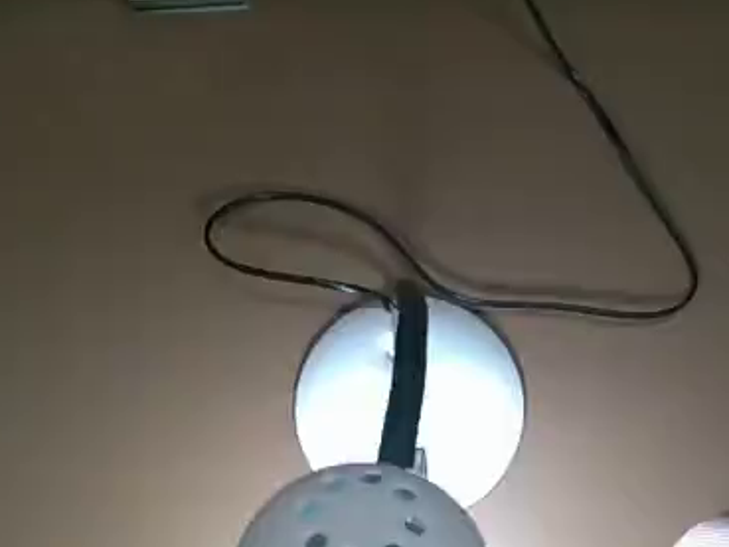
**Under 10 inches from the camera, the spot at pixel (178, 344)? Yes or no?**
No.

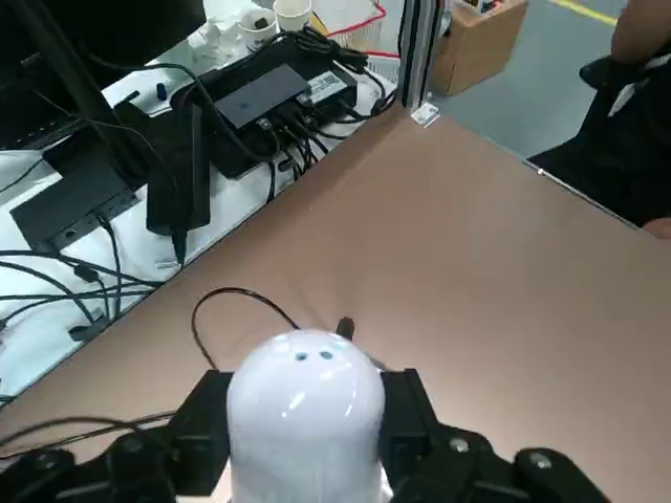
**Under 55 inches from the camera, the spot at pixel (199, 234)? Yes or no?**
Yes.

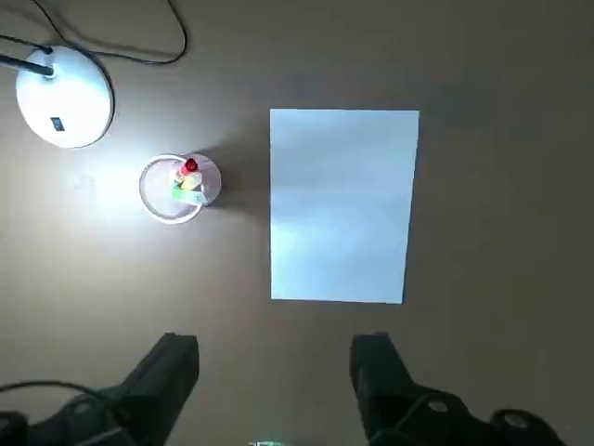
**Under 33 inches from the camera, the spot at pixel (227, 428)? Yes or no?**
Yes.

